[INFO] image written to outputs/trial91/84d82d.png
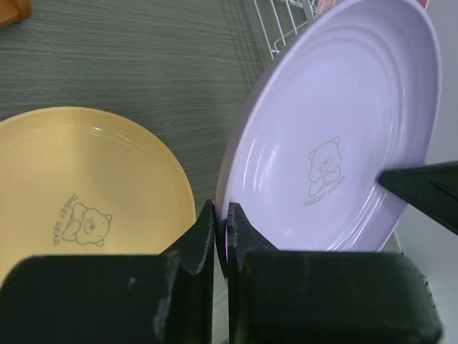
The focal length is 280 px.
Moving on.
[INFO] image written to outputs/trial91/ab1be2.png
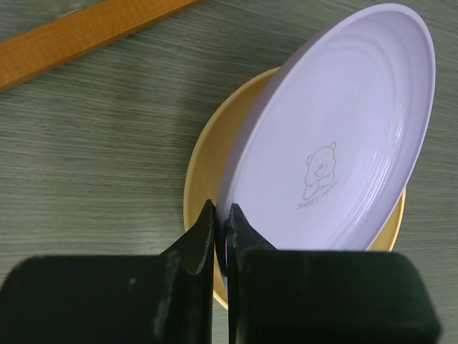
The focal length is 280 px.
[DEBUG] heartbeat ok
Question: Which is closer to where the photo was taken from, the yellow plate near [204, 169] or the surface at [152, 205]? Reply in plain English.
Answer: The yellow plate near [204, 169] is closest.

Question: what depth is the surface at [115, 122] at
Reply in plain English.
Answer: I'd estimate 19.2 centimetres.

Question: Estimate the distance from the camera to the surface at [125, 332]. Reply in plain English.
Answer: That's 2.9 centimetres.

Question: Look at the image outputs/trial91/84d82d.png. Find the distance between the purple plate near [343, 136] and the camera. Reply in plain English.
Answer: Approximately 18.9 centimetres.

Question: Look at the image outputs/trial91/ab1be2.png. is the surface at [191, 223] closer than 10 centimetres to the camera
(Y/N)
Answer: N

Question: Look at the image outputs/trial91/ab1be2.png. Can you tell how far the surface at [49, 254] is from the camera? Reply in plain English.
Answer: Estimated at 19.2 centimetres.

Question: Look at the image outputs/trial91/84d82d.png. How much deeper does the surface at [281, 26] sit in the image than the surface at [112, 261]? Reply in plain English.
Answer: About 48.7 centimetres.

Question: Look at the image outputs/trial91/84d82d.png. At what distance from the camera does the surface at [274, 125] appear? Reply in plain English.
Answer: Its depth is about 14.9 centimetres.

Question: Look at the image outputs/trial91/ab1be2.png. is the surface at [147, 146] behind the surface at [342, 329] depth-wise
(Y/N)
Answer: Y

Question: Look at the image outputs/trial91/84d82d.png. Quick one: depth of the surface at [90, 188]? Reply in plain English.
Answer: I'd estimate 25.5 centimetres.

